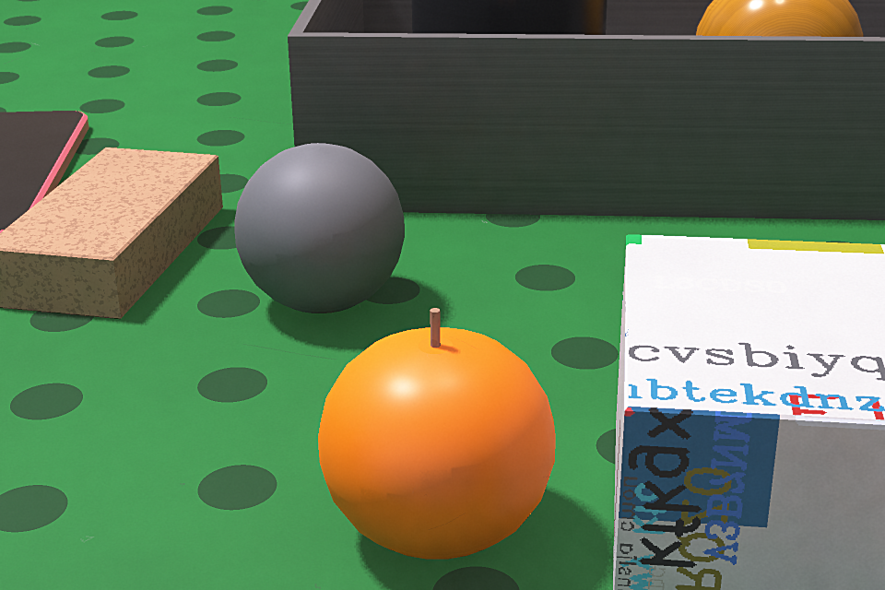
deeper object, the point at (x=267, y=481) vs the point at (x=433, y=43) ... The point at (x=433, y=43)
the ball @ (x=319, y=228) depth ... 45.3 cm
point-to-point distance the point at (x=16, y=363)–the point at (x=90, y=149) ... 20.5 cm
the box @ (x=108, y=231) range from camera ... 49.6 cm
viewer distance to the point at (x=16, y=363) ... 46.0 cm
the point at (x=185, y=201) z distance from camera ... 53.6 cm
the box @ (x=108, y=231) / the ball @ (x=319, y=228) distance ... 9.1 cm
